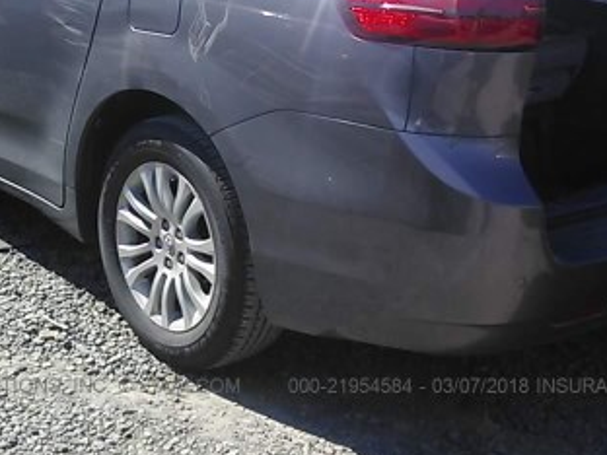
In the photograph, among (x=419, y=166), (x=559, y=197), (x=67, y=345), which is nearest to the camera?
(x=419, y=166)

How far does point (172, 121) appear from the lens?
3.01 m

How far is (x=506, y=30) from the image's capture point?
2343 millimetres

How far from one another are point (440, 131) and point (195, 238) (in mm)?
973

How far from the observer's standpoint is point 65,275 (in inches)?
155

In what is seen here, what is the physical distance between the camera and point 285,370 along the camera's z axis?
3335mm

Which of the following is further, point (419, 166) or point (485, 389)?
point (485, 389)

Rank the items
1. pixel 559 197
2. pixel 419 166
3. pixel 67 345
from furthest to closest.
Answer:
1. pixel 67 345
2. pixel 559 197
3. pixel 419 166

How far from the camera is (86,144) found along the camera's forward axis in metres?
3.33

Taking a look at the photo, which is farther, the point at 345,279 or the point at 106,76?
the point at 106,76

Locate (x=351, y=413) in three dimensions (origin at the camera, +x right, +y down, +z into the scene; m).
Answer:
(0.14, 0.56, 3.12)

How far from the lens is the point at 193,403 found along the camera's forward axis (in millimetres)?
3124

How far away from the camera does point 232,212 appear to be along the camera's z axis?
2851 millimetres

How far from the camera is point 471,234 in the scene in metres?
2.40

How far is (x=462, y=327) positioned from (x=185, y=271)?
972 millimetres

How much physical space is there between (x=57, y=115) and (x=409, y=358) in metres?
1.44

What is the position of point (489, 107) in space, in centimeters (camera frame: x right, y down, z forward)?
(44, -28, 238)

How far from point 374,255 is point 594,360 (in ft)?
4.15

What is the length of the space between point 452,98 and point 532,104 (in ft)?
2.54

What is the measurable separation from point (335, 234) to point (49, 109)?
1.34 meters

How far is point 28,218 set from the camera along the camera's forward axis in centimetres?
446

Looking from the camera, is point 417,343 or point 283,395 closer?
point 417,343

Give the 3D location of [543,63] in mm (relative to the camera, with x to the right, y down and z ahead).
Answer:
(749, -513, 3129)
